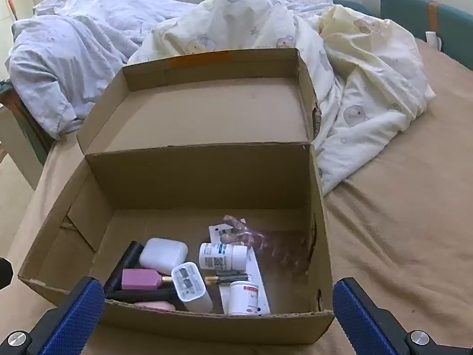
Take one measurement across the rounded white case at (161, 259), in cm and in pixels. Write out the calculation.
Real size: about 4.1 cm
Opposite edges: (158, 272), (168, 239)
Size in the image = sqrt((168 - 158)^2 + (272 - 239)^2) = 34 px
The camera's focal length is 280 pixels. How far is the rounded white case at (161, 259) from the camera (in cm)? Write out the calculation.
Distance from the camera = focal length * real size / size in the image = 280 * 4.1 / 34 = 33.8 cm
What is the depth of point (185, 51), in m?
0.456
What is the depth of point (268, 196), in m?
0.341
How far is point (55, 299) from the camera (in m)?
0.229
